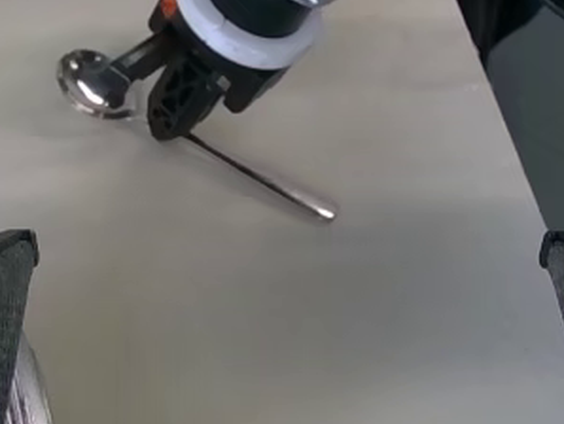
Query: Guess how far point column 146, row 180 is from the lens.
Result: approximately 0.367 m
Query: In terms of depth, which comes first from the camera: point column 4, row 390 or point column 447, row 335?
Result: point column 4, row 390
Query: distance point column 112, row 106 and point column 4, row 390
Result: approximately 0.314 m
Query: what depth is point column 91, row 139 at
Result: approximately 0.383 m
Query: So how far away from us is point column 2, row 294 in this picture?
Result: approximately 0.089 m
Query: Need depth of point column 112, row 106 from the camera.
Result: approximately 0.387 m
